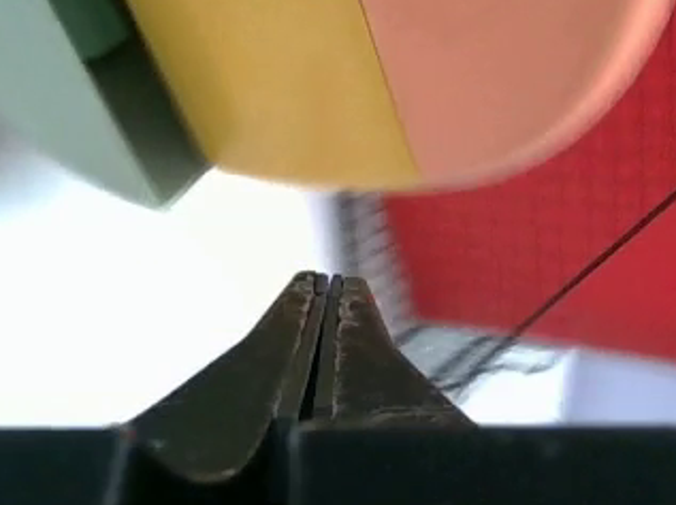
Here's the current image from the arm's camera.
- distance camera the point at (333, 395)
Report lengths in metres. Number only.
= 0.091
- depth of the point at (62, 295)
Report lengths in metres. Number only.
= 0.354
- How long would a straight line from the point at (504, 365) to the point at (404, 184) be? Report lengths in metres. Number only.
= 0.506
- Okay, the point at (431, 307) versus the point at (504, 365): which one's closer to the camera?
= point at (431, 307)
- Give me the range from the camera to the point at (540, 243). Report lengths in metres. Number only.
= 0.501
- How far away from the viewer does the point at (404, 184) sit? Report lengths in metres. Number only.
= 0.252
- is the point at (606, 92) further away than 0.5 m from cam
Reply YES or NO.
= NO
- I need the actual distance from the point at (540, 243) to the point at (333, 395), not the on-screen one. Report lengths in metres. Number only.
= 0.429
